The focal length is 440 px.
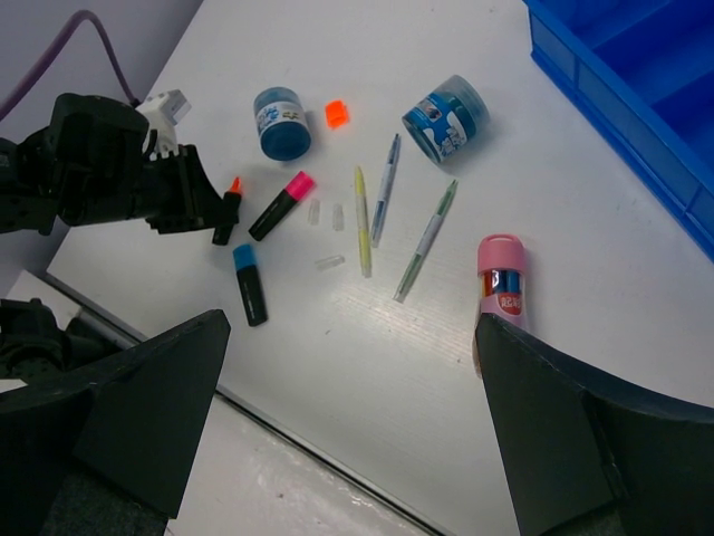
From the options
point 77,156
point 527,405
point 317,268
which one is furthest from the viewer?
point 317,268

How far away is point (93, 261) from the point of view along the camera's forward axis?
2.264ft

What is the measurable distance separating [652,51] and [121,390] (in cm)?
53.0

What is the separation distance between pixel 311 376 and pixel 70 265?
1.653 ft

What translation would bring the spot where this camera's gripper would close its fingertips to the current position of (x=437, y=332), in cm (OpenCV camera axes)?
(7.6, 4.7, 28.2)

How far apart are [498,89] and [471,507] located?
1.405 feet

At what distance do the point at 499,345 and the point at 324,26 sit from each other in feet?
2.16

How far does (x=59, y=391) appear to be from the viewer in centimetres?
8.0

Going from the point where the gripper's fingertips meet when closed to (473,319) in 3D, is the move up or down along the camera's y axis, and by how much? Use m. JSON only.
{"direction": "down", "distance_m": 0.034}

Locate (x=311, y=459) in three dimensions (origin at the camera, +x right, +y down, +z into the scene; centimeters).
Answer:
(-5.5, 19.5, 43.6)

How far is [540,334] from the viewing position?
39.3 centimetres

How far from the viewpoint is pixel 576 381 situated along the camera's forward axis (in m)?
0.09

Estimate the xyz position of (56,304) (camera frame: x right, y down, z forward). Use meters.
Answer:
(-0.489, 0.062, 0.682)

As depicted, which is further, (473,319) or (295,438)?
(295,438)

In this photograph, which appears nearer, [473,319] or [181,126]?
[473,319]

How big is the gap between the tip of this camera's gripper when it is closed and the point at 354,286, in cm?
33.6

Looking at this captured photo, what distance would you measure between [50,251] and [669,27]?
94.6 cm

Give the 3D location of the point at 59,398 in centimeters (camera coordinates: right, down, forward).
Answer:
(-5.3, 2.3, 7.5)

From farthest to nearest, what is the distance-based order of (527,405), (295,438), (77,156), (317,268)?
1. (317,268)
2. (295,438)
3. (77,156)
4. (527,405)

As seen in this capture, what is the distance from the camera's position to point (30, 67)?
0.68 meters

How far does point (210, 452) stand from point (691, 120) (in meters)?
0.59

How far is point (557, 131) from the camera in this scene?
1.478ft

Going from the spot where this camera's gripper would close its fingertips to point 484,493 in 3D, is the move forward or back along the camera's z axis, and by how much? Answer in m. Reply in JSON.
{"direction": "forward", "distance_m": 0.220}

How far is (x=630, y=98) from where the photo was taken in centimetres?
34.2

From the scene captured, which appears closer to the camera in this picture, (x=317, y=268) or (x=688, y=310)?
(x=688, y=310)

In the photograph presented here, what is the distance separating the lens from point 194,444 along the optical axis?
0.12 metres

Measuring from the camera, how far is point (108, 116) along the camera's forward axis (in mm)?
384
